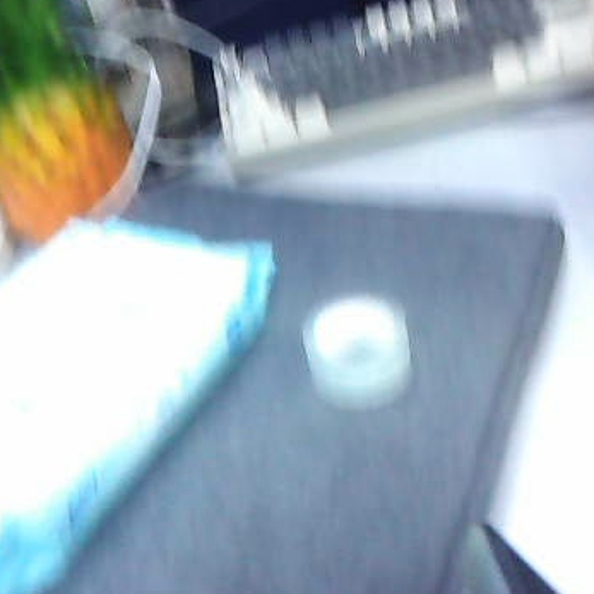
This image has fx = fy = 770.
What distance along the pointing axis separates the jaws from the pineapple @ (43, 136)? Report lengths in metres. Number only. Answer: 0.391
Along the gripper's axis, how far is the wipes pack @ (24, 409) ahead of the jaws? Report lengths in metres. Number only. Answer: 0.172
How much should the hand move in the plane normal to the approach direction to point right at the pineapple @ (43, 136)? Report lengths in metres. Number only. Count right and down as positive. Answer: -0.121, 0.111
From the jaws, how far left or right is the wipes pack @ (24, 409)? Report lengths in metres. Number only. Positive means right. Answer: -0.081
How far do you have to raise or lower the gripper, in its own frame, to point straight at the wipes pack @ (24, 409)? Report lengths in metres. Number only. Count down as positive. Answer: 0.139
